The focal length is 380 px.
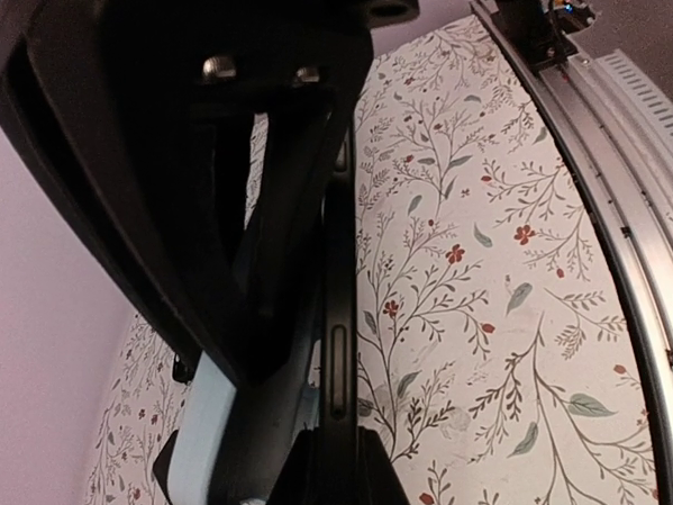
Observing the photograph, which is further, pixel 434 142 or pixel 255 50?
pixel 434 142

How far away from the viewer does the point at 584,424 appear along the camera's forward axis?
0.190 metres

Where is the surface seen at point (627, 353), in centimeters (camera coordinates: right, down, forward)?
(19.1, 6.6, 19.6)

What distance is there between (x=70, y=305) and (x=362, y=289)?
1.751 ft

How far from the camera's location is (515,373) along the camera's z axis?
0.780 ft

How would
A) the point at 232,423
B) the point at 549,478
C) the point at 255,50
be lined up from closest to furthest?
the point at 255,50, the point at 232,423, the point at 549,478

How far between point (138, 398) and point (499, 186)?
544mm

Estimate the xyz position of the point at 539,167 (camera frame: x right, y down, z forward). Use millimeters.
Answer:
(190, -79, 317)

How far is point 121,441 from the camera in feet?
1.486

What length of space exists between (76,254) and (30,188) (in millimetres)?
156

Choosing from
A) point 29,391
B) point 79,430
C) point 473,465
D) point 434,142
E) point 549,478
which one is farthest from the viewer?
point 79,430

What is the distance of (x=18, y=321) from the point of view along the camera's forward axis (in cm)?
46.9

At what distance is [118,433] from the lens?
1.533ft

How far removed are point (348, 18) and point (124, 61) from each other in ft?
0.157

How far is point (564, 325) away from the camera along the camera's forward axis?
23.4 centimetres

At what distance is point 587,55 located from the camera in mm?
346

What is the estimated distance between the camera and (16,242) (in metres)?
0.498

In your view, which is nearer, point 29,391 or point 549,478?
point 549,478

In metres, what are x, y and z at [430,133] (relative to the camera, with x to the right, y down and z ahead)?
(0.113, -0.142, 0.434)

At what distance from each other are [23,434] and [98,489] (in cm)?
14.9

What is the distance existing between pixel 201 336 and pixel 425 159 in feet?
1.272

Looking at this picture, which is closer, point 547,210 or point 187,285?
point 187,285

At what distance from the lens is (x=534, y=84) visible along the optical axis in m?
0.373
